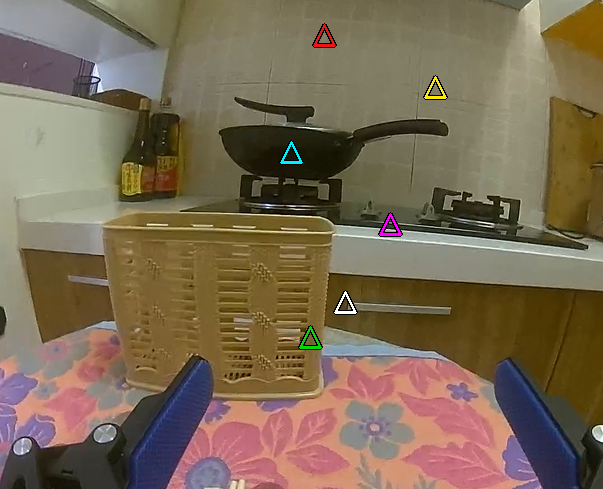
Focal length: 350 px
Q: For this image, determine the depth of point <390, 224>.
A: 51.7 centimetres.
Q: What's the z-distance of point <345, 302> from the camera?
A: 45.9 centimetres.
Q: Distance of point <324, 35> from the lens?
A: 92.8 centimetres.
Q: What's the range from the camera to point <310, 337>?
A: 26.8 centimetres.
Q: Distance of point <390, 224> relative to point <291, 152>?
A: 24.0 centimetres.
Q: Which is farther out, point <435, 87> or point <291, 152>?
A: Point <435, 87>.
